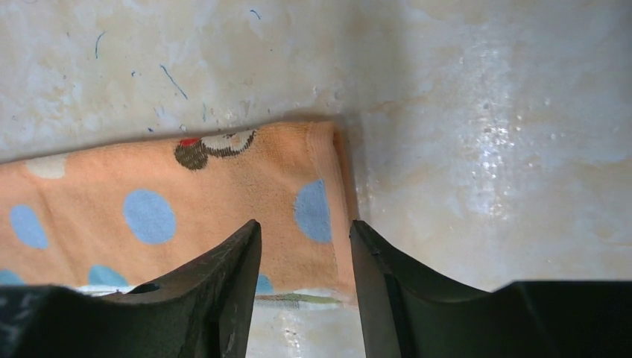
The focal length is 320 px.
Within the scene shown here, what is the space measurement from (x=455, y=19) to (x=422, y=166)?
7.1 cm

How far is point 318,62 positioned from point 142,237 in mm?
182

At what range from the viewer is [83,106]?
0.217m

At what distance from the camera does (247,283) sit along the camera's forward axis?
0.380 feet

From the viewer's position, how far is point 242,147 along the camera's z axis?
18.6 centimetres

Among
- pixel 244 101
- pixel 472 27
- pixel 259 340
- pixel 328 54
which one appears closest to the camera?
pixel 472 27

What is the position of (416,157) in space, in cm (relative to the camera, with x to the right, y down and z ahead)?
(5.3, -1.2, 17.0)

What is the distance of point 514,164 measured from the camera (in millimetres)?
158

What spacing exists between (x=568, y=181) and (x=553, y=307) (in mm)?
156

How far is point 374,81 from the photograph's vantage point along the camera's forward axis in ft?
0.530

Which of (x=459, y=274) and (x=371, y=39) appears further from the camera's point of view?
(x=459, y=274)

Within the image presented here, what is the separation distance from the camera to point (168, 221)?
22.7 cm

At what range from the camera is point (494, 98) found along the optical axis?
150 mm

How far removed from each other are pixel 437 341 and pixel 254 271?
0.289 feet

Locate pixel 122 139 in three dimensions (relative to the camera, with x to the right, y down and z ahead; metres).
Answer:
(-0.132, -0.029, 0.218)

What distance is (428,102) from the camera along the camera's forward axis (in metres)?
0.159

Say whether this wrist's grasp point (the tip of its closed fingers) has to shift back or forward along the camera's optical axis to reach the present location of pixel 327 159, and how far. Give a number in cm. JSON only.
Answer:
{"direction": "forward", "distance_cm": 2.3}

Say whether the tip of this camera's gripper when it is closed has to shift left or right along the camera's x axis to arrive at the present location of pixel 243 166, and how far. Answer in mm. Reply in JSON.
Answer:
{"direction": "left", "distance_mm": 39}

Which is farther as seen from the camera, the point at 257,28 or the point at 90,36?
the point at 90,36

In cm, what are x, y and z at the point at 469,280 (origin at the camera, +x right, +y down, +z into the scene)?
(8.9, 5.8, 18.7)

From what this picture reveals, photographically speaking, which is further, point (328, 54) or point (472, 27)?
point (328, 54)

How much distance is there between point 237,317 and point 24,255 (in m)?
0.305

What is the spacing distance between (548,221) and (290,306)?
16.9 cm

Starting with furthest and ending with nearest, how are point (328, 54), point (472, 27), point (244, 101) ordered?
1. point (244, 101)
2. point (328, 54)
3. point (472, 27)

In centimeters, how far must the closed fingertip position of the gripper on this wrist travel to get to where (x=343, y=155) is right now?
5.0

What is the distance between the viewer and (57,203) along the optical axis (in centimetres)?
25.2

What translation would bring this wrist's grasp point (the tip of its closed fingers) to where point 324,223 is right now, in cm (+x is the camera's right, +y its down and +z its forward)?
(0.9, 0.4, 4.1)
